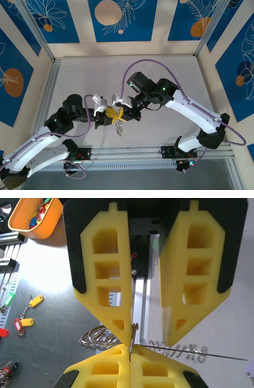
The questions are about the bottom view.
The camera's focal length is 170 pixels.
The point at <249, 210> lies at roughly 41 cm from the camera.
The straight-line distance between the point at <252, 263> and the point at <249, 210> is 15 cm.
Out of the point at <16, 367> and the point at <4, 315>, the one further from the camera is the point at <4, 315>.
Measured from the camera, the point at <162, 370> is 7 cm away.
Of the pair the point at <36, 231> and the point at <158, 306>, the one farther out is the point at <36, 231>.
Measured from the camera, the point at <252, 263> is 37 cm away.
